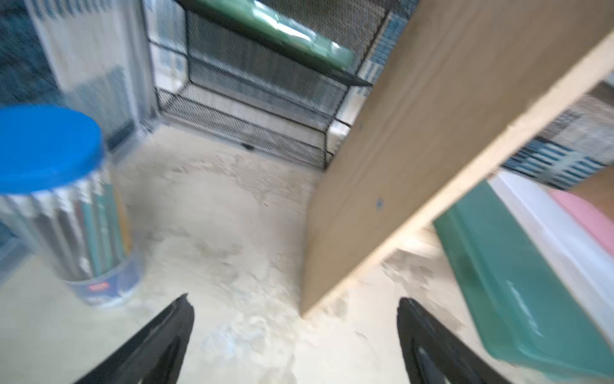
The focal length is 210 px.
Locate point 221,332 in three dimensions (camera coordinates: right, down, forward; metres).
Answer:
(-0.094, 0.170, 0.268)

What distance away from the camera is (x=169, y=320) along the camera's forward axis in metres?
0.078

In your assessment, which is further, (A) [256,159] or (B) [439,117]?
(A) [256,159]

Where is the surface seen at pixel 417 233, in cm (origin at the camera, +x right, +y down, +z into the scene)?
(9.4, 3.4, 16.8)

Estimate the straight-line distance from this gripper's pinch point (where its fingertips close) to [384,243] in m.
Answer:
0.106

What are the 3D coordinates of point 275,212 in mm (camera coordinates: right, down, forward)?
(-42, 48, 420)

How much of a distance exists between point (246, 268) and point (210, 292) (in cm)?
5.7

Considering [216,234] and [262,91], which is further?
[262,91]

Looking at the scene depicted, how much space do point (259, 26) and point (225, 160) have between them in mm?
266

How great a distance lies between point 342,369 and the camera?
0.925 ft

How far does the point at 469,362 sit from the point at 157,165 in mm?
474

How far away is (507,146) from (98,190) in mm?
258

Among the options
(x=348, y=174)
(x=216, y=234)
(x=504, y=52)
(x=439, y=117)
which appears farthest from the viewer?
(x=216, y=234)

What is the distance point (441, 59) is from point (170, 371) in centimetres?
23.9

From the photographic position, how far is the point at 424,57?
0.621 feet

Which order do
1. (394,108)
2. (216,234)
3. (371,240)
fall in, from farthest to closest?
(216,234), (394,108), (371,240)

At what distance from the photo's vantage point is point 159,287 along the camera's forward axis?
0.910 ft

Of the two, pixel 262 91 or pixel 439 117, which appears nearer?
pixel 439 117

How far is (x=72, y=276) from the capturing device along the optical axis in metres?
0.189

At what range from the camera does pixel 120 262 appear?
212 mm

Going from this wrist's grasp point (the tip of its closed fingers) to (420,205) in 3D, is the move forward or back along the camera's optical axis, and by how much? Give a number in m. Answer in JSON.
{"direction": "forward", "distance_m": 0.052}

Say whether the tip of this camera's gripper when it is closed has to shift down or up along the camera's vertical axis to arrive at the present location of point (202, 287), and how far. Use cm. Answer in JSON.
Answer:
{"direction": "down", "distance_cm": 7.8}

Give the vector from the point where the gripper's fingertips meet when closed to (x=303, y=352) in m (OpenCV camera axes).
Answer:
(0.009, 0.153, 0.185)

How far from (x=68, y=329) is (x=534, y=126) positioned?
0.413m

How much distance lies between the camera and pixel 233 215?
385mm

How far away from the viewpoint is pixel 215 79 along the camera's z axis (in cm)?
44.9

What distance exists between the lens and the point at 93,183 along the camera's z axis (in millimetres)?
149
